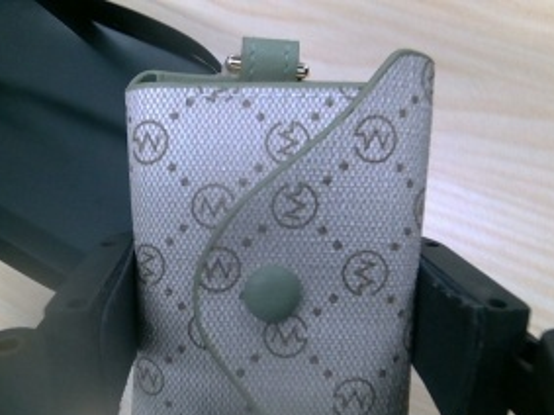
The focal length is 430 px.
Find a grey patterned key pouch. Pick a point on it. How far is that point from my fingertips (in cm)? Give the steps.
Where the fingertips would meet: pixel (260, 259), depth ≈ 11.2 cm
Grey patterned key pouch: pixel (282, 294), depth ≈ 7.6 cm
Ahead = object depth - fingertip depth = 7.6 - 11.2 = -3.6 cm
Right of the fingertips ≈ 0.1 cm
Down from the fingertips ≈ 0.4 cm
Total distance = sqrt(ahead^2 + right^2 + down^2) = sqrt((-3.6)^2 + 0.1^2 + 0.4^2) = 3.6 cm
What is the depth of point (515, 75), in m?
0.21
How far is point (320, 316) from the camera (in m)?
0.08
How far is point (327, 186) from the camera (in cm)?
7.4
